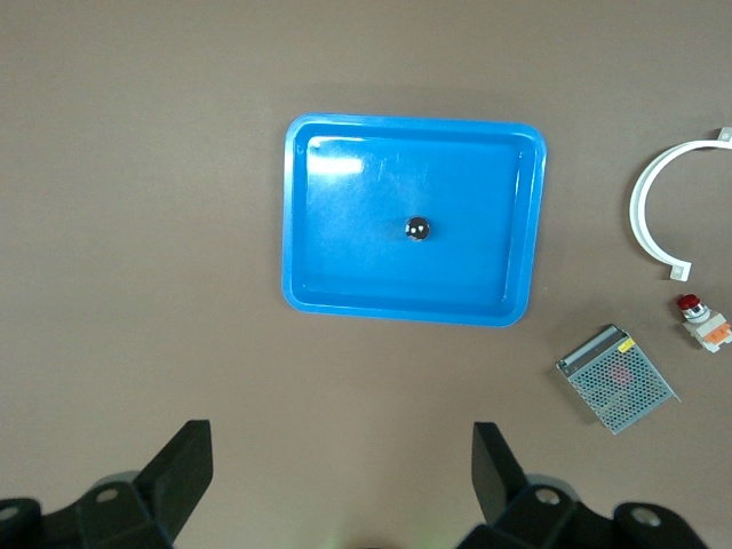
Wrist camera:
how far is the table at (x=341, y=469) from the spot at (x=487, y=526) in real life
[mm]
about 660mm
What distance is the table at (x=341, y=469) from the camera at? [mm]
about 695mm
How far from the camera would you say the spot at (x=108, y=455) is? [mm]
about 719mm
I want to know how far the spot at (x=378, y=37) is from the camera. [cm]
about 57cm
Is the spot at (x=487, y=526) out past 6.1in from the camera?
no
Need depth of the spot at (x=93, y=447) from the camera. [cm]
about 72cm
